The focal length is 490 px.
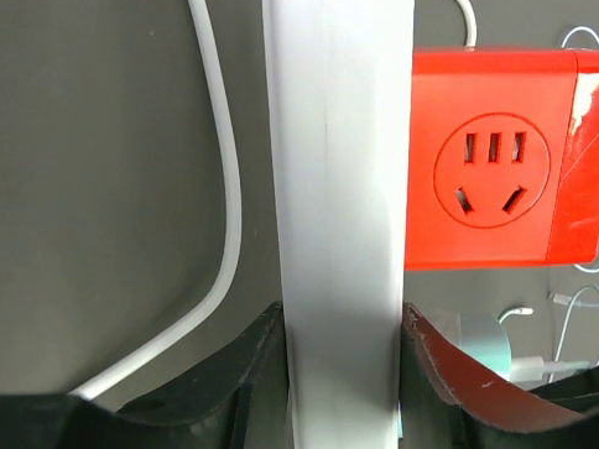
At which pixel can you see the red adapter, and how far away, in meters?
(514, 158), 0.124 meters

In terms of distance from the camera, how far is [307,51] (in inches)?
3.93

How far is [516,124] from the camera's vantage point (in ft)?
0.390

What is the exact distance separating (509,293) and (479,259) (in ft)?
0.999

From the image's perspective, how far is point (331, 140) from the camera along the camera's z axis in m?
0.103

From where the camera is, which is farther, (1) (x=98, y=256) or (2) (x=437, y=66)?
(1) (x=98, y=256)

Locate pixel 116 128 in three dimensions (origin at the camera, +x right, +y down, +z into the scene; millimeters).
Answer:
(-74, -39, 206)

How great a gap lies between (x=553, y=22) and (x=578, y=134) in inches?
15.26

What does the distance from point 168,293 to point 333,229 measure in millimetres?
134

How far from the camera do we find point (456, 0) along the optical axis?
1.123 feet

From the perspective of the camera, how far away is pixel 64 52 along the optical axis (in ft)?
0.639

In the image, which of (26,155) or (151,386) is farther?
(151,386)

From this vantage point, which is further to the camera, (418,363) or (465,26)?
(465,26)

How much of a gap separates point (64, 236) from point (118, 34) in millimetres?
85

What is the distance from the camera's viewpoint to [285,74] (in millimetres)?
102

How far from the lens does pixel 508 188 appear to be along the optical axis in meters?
0.125

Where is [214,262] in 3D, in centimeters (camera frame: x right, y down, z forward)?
(-4.0, 1.9, 23.4)

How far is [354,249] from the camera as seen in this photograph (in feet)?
0.356
